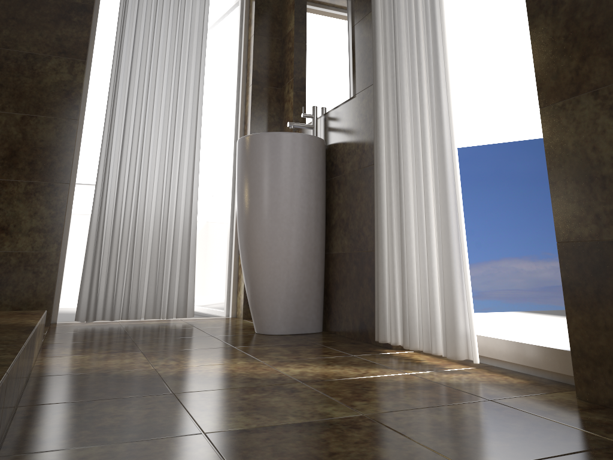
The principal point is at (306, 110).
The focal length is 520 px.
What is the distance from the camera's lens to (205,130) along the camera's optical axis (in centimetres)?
394

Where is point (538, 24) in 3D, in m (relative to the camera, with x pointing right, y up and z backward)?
(0.65, 0.24, -1.46)

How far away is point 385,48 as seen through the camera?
7.05 ft

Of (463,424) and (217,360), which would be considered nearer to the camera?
(463,424)

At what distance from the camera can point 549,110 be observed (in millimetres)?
1390

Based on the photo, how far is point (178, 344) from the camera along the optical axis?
2007 millimetres

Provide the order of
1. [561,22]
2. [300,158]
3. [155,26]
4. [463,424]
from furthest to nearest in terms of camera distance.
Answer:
[155,26] → [300,158] → [561,22] → [463,424]

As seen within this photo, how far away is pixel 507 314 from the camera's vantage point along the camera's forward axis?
12.1ft

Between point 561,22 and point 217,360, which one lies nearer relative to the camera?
point 561,22

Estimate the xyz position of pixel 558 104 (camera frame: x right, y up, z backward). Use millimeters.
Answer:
(664, 17, -1365)

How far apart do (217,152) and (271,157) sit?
4.48 ft

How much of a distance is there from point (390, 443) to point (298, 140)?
1.62m

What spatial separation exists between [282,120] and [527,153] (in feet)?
45.1

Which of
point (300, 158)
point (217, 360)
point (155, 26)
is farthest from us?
point (155, 26)

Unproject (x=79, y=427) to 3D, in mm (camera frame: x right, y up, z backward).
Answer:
(-427, -597, -975)

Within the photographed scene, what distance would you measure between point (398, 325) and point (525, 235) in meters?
14.5

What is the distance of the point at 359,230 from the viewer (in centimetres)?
225

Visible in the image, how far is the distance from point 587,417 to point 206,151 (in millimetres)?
3098

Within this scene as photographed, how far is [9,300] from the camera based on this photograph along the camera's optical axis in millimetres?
2548

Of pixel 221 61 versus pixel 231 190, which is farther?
pixel 221 61

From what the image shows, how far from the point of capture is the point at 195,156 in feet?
10.1

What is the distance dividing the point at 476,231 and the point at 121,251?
14.5 metres

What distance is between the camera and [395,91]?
80.6 inches
